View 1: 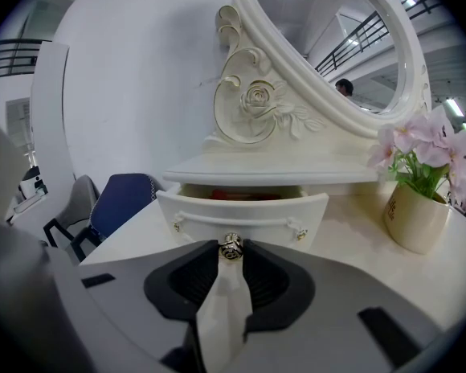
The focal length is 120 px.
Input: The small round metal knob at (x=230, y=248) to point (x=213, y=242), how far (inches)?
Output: 0.7 inches or so.
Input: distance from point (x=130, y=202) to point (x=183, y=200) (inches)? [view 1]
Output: ~14.0 inches
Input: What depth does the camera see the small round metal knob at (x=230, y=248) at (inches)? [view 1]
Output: 4.1 inches from the camera.
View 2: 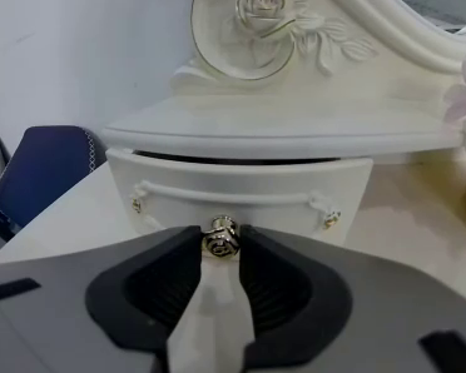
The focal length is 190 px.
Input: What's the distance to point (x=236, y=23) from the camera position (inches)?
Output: I'd say 6.1 inches.
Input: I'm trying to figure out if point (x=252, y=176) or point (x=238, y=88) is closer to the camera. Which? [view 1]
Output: Point (x=252, y=176) is closest.
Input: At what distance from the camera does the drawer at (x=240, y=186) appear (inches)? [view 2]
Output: That's 4.3 inches.
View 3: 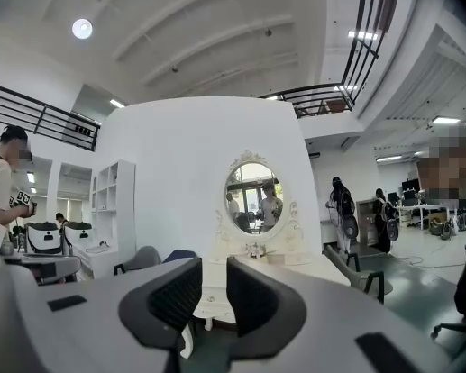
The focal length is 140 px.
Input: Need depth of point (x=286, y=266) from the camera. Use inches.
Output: Point (x=286, y=266) sits about 30.8 inches away.
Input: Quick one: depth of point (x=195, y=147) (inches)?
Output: Point (x=195, y=147) sits about 51.7 inches away.
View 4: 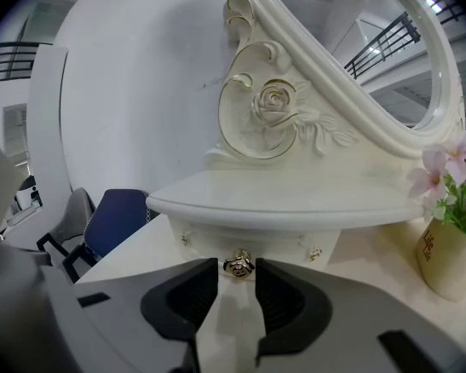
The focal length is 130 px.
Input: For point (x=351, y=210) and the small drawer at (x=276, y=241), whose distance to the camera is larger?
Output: That's the small drawer at (x=276, y=241).
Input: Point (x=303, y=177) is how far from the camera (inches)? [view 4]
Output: About 5.9 inches.
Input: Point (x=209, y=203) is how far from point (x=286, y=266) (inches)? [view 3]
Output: ~30.8 inches
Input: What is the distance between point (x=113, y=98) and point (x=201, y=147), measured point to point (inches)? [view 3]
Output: I'd say 189.1 inches.
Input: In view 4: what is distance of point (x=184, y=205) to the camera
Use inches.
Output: 3.6 inches.
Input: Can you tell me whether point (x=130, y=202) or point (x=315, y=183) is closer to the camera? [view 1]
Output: Pretty sure it's point (x=315, y=183).
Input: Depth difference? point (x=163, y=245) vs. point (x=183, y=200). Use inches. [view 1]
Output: Estimated 1.5 inches.
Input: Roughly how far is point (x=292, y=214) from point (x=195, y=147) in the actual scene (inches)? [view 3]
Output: It comes to 41.5 inches.
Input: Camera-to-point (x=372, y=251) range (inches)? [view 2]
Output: That's 5.6 inches.
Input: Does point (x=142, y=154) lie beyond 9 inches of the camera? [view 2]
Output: no
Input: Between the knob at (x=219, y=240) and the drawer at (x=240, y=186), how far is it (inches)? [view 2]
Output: Best guess: 1.4 inches.
